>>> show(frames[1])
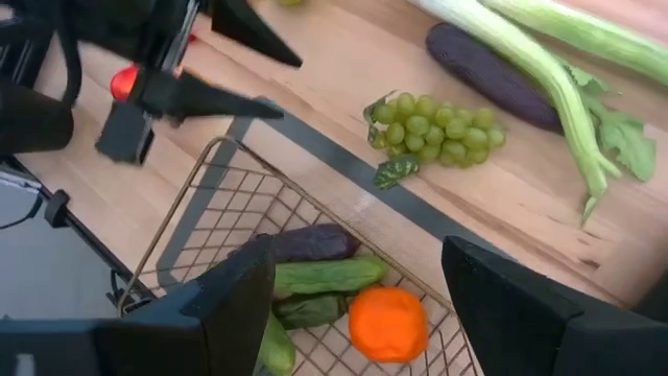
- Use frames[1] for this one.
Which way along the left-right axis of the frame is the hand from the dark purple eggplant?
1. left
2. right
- 1.
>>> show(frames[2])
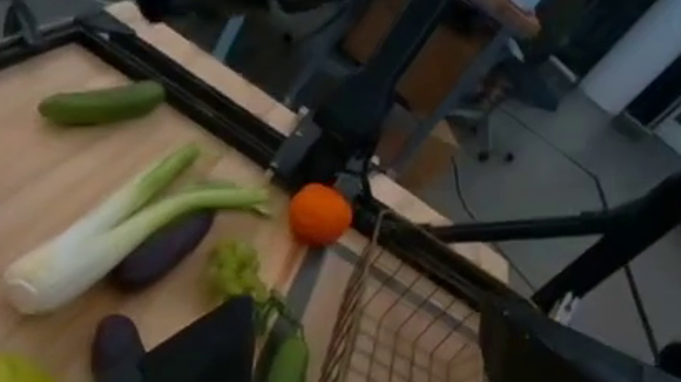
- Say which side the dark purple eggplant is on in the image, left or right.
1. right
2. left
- 2.
